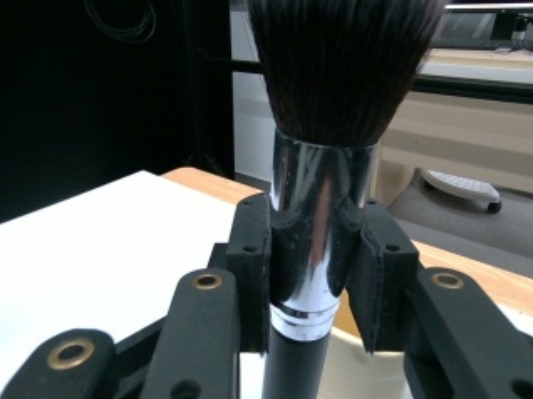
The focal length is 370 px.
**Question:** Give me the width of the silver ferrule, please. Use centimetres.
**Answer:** 2.0 cm

